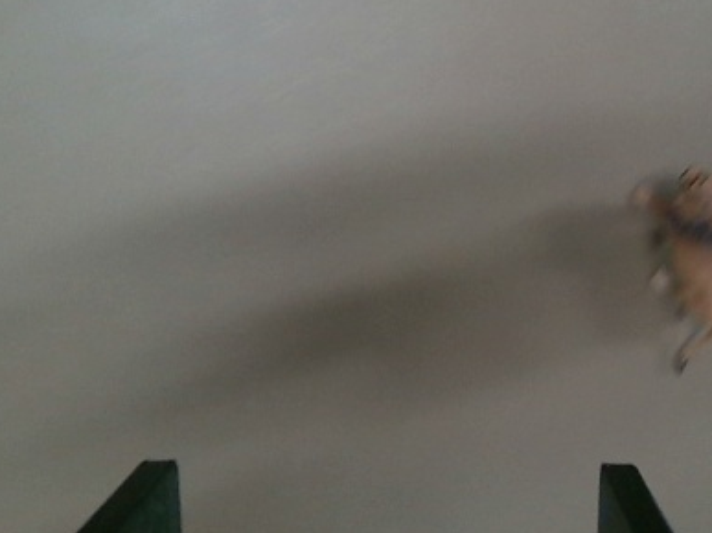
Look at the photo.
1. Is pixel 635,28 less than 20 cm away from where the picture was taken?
no
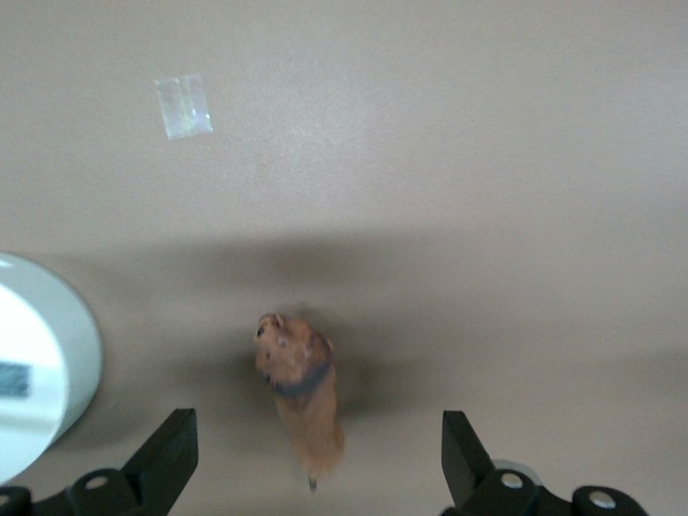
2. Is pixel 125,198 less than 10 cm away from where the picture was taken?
no
